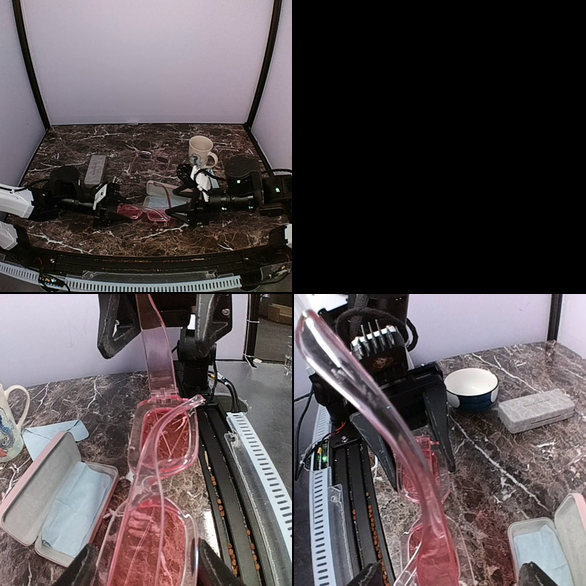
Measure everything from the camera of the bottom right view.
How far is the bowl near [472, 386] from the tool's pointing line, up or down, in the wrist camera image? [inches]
0.9 inches up
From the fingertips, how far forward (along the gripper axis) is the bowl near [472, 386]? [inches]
15.7 inches
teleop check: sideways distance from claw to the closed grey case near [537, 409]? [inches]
6.6 inches to the right
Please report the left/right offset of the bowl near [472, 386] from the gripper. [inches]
1.6 inches to the right
